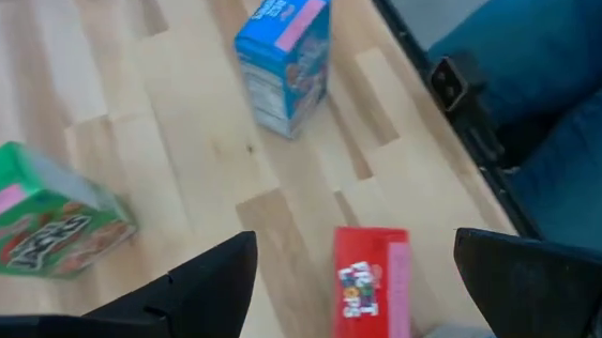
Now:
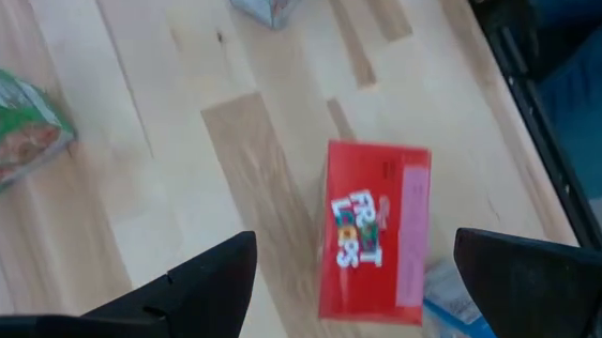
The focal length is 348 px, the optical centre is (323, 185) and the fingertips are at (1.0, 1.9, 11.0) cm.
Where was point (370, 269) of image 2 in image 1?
[368, 318]
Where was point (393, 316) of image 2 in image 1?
out of view
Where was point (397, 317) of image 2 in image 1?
out of view
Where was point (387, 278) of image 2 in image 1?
[381, 324]
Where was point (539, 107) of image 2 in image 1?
[508, 188]
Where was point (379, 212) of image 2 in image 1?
[373, 275]
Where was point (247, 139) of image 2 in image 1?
[272, 226]
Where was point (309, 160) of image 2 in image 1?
[321, 243]
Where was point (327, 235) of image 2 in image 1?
[336, 295]
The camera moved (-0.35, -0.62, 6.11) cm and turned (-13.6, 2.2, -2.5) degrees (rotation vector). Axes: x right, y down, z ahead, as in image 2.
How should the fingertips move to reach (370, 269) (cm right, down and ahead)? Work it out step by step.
Match in image 1: (368, 318)
Lens distortion: small
With the camera's turn undone = (368, 318) rotated by (13.6, -2.2, 2.5) degrees = (348, 231)
Disparity in y = 231 − 269 = -38 px
Pixels from centre = 231 − 185 = 46 px
Depth = (focal length × move down − pixels from centre × move ahead) ÷ disparity = (348 × (-0.62) − 46 × 6.11) ÷ (-38) = (-215.76 − 281.06) ÷ (-38) = -496.82 ÷ (-38) = 13.1 cm
Right of the camera = (x − centre x) × depth ÷ focal length = (370 − 323) × 13.1 ÷ 348 = 1.8 cm
Down from the camera = (y − centre y) × depth ÷ focal length = (269 − 185) × 13.1 ÷ 348 = 3.2 cm
Offset = (right, down, depth) − fingertips = (1.8, 3.2, 13.1) − (1.0, 1.9, 11.0) = (0.8, 1.3, 2.1) cm
Between the fingers? no
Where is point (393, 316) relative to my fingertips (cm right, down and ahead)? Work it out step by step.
Match in image 1: out of view, so can't triangulate
Estimated depth ≈ 13.5 cm
Right of the camera = (x − centre x) × depth ÷ focal length = (393 − 323) × 13.5 ÷ 348 = 2.7 cm
Down from the camera = (y − centre y) × depth ÷ focal length = (316 − 185) × 13.5 ÷ 348 = 5.1 cm
Offset = (right, down, depth) − fingertips = (2.7, 5.1, 13.5) − (1.0, 1.9, 11.0) = (1.7, 3.2, 2.5) cm
Between the fingers? no
